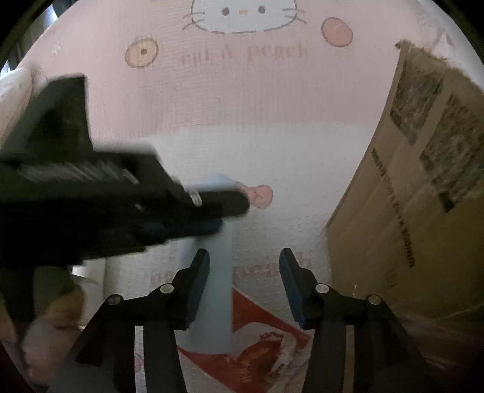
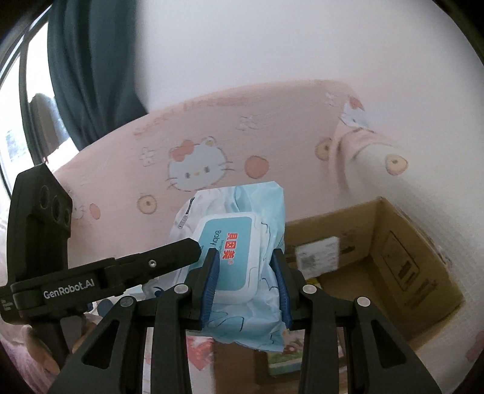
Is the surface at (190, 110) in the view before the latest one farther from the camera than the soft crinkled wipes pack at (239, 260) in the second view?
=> yes
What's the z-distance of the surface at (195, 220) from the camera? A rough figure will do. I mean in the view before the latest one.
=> 11 cm
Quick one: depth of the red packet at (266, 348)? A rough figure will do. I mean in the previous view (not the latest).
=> 13 cm
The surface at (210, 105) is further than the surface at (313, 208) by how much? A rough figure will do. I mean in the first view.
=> 8 cm
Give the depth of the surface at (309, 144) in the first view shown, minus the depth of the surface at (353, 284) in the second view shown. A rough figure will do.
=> -7 cm
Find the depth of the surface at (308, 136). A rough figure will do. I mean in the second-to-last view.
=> 26 cm
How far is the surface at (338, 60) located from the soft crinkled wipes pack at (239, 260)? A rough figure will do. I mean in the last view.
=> 62 cm
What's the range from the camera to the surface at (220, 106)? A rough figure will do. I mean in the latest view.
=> 46 cm
